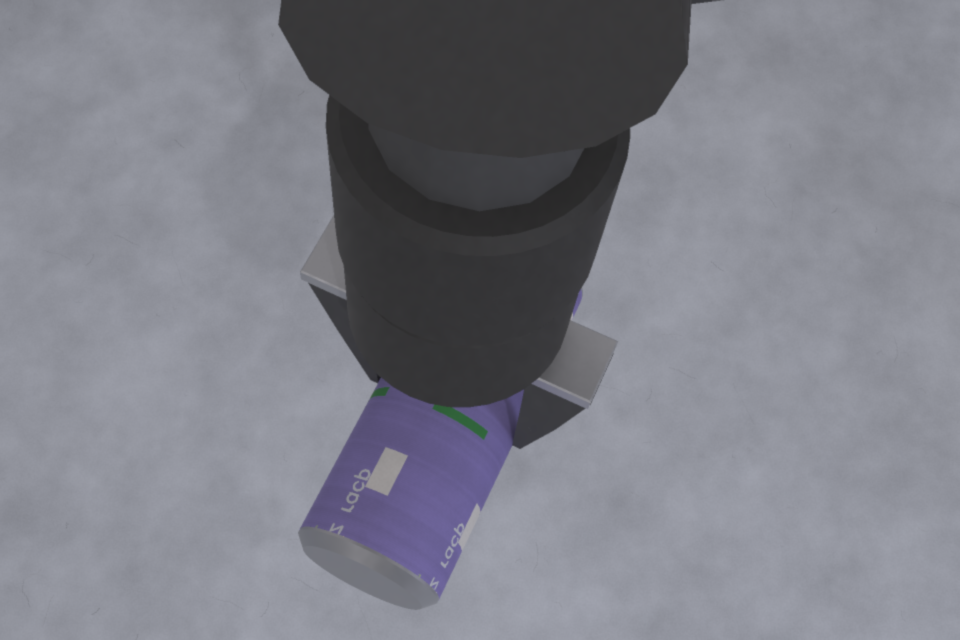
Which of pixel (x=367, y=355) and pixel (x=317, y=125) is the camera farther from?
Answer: pixel (x=317, y=125)
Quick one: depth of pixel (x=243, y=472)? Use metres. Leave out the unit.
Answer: 0.758
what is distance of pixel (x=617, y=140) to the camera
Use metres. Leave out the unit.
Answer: 0.270
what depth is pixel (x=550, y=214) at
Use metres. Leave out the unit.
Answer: 0.261
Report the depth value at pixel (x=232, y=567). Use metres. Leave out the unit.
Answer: 0.733
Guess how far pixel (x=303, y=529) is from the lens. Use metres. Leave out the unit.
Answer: 0.413
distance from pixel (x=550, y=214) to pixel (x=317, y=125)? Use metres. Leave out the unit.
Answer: 0.628
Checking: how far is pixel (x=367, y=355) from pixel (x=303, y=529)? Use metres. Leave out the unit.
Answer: 0.093
